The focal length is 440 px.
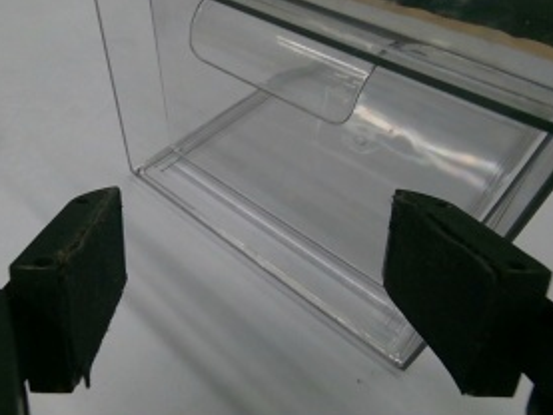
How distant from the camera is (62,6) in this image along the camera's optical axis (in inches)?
13.82

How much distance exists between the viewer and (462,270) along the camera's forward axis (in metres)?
0.081

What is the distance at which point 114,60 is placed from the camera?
0.171 m

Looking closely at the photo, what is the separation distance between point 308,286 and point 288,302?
1.2cm

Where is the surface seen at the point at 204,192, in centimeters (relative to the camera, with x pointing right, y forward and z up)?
(-3.7, 22.0, 0.8)

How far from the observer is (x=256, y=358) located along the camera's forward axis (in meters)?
0.165

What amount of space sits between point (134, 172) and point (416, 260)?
0.167m

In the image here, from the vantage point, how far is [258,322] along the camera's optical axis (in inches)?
6.91

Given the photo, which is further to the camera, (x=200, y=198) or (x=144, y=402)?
(x=200, y=198)

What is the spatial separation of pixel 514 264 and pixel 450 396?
0.109 metres

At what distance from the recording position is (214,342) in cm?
16.8

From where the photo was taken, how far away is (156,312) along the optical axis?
173 mm

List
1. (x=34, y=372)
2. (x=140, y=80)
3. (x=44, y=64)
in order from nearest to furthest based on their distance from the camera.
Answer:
(x=34, y=372) → (x=140, y=80) → (x=44, y=64)

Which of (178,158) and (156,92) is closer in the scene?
(156,92)

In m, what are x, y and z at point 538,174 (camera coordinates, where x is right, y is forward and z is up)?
(0.055, 0.100, 0.007)

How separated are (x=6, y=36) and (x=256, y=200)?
258 mm

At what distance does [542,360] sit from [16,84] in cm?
31.3

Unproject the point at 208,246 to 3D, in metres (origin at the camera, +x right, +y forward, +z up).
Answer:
(-0.032, 0.198, -0.018)

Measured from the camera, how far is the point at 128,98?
188 millimetres

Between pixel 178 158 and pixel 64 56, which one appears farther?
pixel 64 56

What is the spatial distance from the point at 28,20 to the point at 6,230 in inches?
9.04

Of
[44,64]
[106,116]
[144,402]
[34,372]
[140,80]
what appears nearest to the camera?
[34,372]

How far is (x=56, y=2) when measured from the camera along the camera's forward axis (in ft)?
1.168
